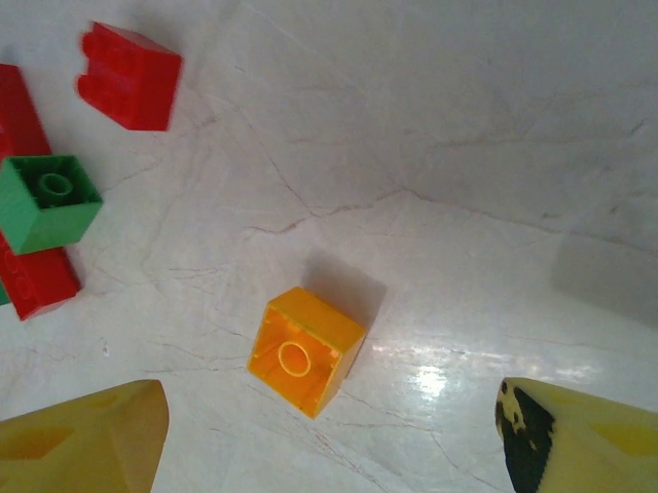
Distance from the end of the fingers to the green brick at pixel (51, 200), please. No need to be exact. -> 17 cm.
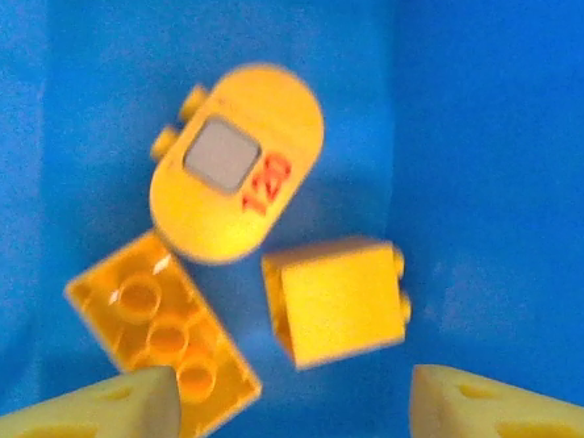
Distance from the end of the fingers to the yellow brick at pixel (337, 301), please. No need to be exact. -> 7 cm.
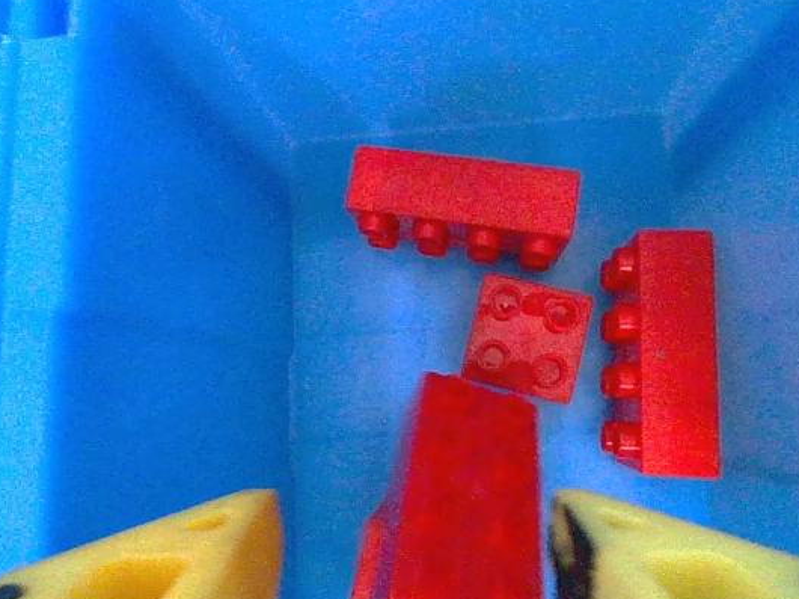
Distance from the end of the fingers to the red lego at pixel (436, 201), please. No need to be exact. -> 9 cm.
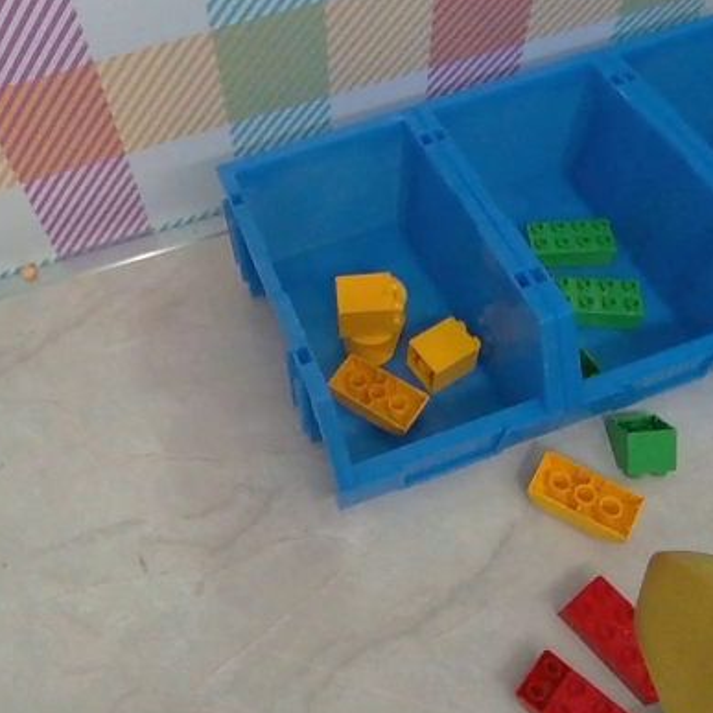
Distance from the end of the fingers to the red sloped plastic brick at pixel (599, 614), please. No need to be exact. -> 40 cm.
